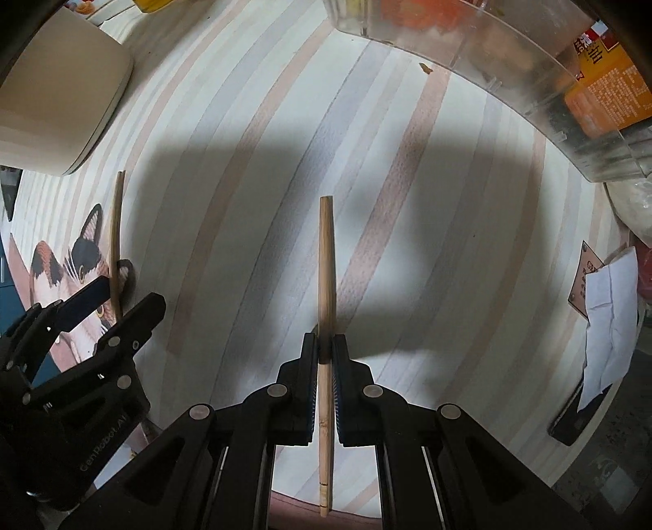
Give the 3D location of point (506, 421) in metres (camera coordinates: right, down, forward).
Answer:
(0.133, 0.105, 0.126)

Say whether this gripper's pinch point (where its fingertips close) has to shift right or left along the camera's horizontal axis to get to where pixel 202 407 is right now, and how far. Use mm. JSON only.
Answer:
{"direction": "left", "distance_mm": 40}

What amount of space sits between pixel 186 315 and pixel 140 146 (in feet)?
0.42

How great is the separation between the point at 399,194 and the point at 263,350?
0.11m

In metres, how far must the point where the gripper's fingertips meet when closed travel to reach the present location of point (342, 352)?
0.03

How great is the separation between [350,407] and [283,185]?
107mm

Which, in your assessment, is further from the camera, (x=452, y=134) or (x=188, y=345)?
(x=188, y=345)

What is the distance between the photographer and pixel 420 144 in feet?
0.38

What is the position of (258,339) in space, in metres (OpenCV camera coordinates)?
(-0.036, 0.034, 0.133)

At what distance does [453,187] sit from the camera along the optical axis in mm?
117

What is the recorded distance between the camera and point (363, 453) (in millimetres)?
137

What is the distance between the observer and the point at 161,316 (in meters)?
0.13

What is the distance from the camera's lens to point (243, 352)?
0.13 meters

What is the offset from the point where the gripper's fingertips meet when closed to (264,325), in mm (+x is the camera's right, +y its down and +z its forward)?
(-34, -10, 3)

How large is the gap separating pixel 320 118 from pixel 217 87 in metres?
0.08

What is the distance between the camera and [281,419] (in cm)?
6.8

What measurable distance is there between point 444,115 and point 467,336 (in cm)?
12.9

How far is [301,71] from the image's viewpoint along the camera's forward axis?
0.12 meters

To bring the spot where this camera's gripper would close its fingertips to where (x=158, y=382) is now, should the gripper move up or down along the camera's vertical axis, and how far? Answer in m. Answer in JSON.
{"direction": "down", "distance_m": 0.041}

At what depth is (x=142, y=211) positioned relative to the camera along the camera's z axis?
13.2cm

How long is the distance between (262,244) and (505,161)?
0.502ft

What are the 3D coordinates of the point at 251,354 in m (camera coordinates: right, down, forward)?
(-0.042, 0.044, 0.134)

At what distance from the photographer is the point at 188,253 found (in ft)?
0.43
